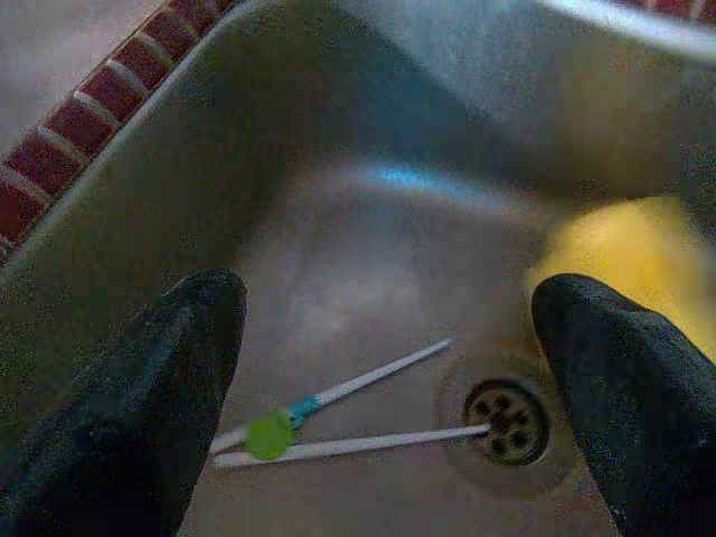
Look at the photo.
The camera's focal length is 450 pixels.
| est. distance the drain near [506, 418] to pixel [432, 255] | 10.9 centimeters. |
| distance from camera to pixel [421, 262] | 29.6 centimeters. |
| the drain near [506, 418] z distance from camera | 25.9 centimeters. |
| z offset pixel [119, 90] from pixel [602, 344] | 10.4 centimeters. |
| pixel [45, 36] depth from viewpoint | 18.6 centimeters. |
